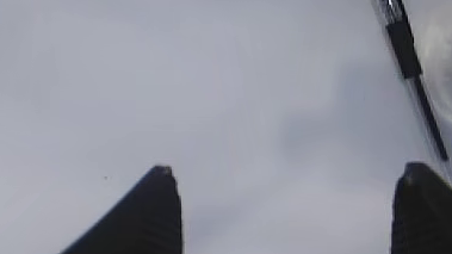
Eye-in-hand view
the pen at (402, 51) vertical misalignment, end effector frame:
0.05 metres down
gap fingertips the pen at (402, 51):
0.20 metres
